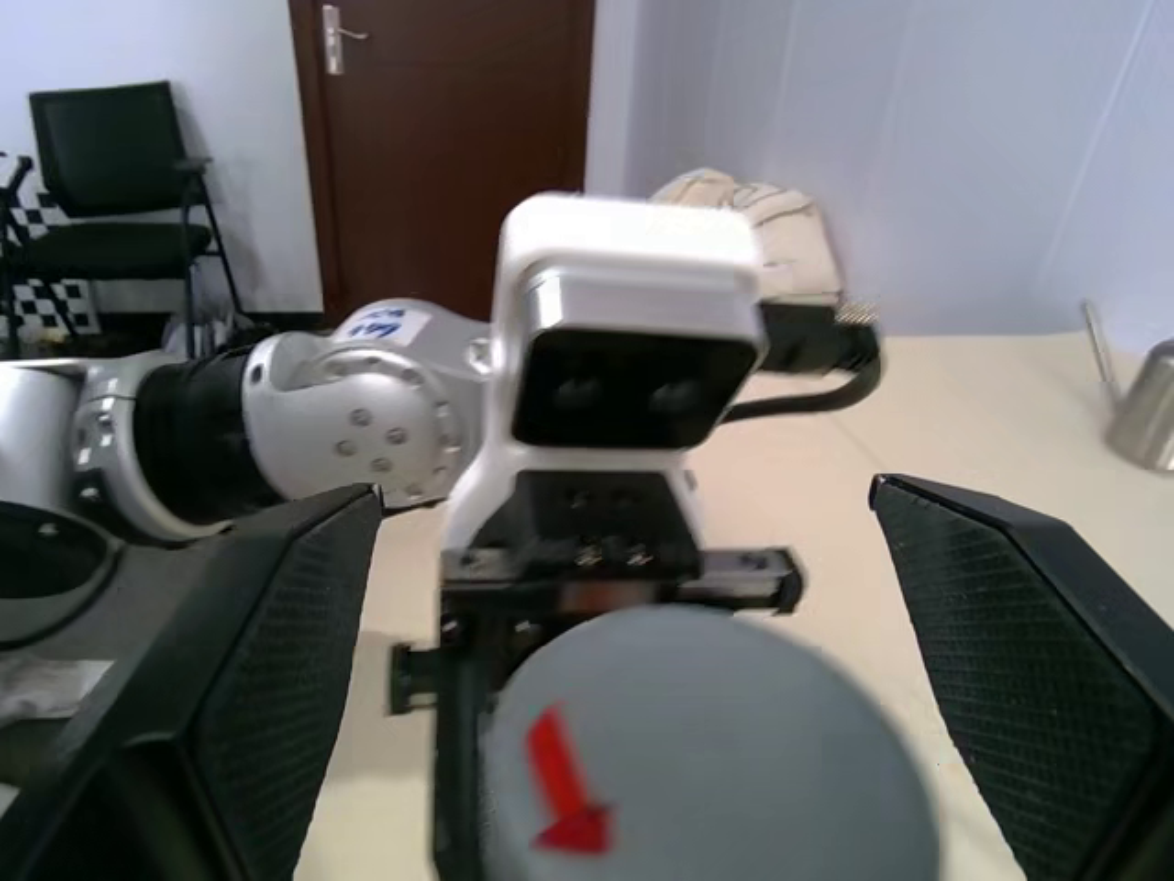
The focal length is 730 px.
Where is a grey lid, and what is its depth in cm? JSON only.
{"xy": [736, 760], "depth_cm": 7.8}
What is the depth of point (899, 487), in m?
0.096
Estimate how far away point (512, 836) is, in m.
0.069
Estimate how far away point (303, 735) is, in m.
0.073
